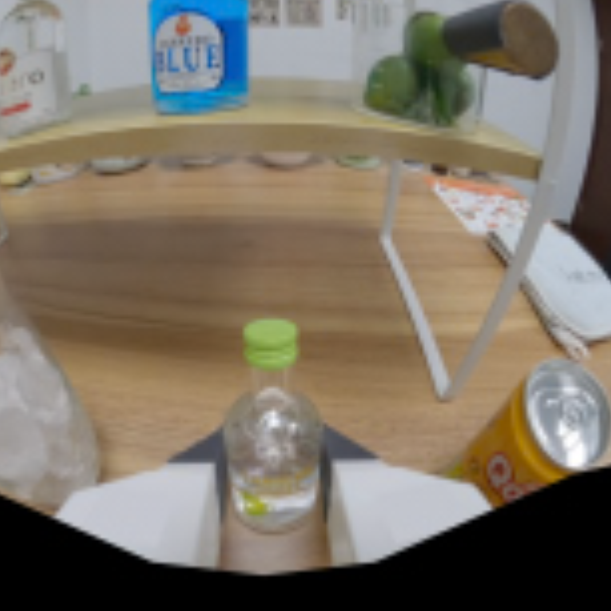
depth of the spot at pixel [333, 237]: 35.7 cm
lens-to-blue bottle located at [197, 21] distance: 8.3 cm
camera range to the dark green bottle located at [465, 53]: 7.3 cm
